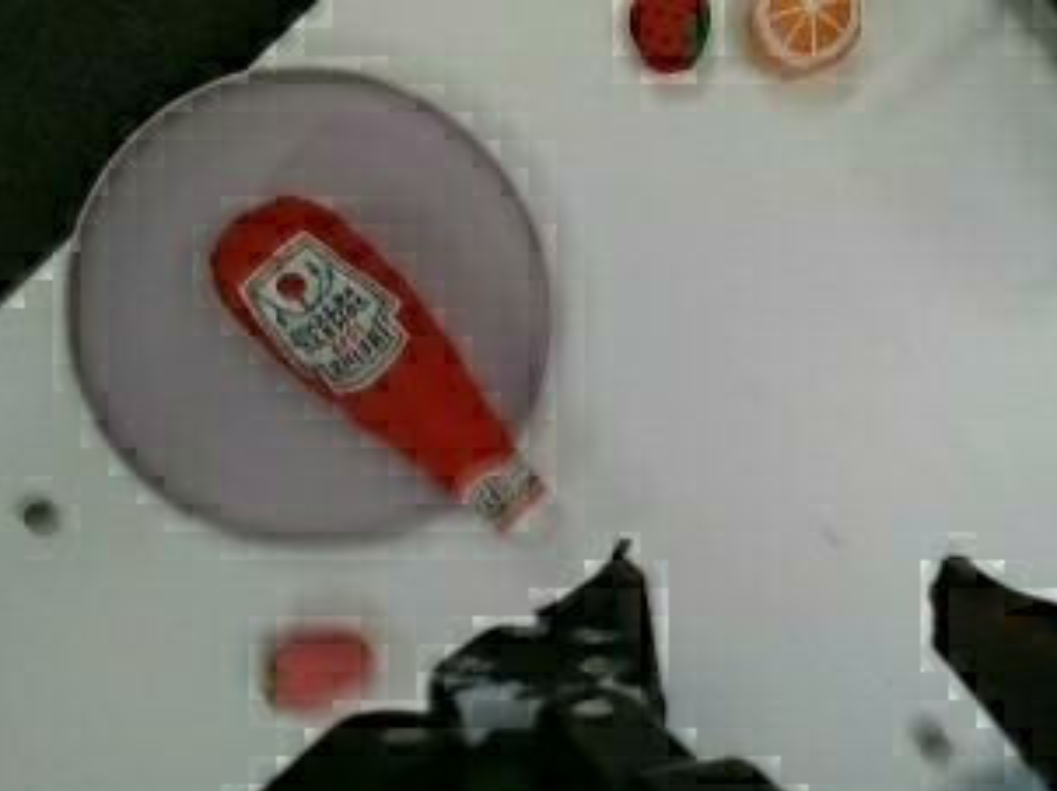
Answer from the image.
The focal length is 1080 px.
**will need to grip the white label at x=362, y=358, how wide is it
Measure in mm.**
52 mm

**How far do you reckon the large flat lilac-grey round plate at x=152, y=404 is from the white label at x=362, y=358? Measure in mm.**
119 mm

**how long is the white label at x=362, y=358 actually, not in the image
Measure in mm.**
73 mm

**Report the depth value at the broad white tabletop at x=810, y=334. Measure in mm.**
582 mm

